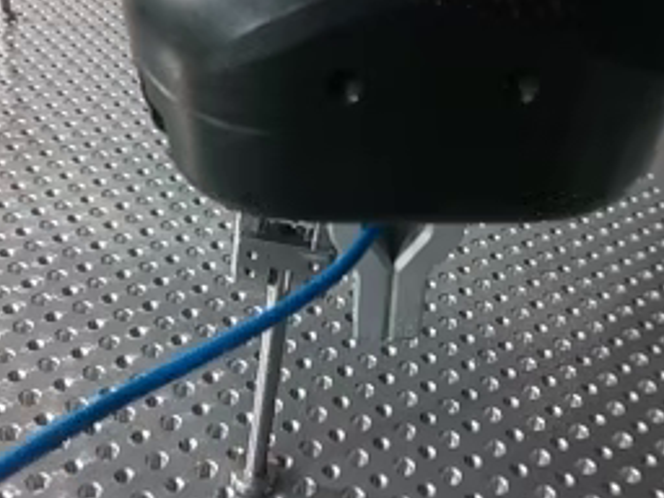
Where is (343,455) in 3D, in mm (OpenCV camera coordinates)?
(5, 87, 330)

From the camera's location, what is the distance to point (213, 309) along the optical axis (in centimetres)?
39.8

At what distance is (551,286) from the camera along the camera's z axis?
45.2cm

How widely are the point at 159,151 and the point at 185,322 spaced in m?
0.166

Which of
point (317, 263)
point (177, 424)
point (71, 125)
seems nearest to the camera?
point (317, 263)

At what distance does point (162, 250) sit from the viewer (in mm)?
426

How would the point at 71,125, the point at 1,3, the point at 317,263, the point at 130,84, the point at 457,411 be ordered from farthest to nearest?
the point at 1,3, the point at 130,84, the point at 71,125, the point at 457,411, the point at 317,263

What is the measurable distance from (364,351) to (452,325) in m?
0.057

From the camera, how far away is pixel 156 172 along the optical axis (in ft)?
1.604

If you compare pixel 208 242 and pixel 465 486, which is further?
pixel 208 242

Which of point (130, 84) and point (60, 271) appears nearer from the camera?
point (60, 271)

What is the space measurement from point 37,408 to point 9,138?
0.233 metres

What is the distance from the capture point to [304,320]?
396mm

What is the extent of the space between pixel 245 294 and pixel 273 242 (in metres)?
0.174

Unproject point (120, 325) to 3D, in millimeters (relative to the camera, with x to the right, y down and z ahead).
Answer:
(-101, 36, 374)

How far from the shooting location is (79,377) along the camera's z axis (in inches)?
13.52

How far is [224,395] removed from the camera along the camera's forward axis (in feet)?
1.148

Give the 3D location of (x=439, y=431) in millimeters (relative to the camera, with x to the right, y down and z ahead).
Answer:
(48, 81, 348)

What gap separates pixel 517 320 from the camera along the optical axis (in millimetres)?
422

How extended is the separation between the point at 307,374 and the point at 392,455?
5.7cm

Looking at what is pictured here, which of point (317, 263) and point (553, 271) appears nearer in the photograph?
point (317, 263)

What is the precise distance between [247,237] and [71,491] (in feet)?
0.442

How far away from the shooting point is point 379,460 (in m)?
0.330
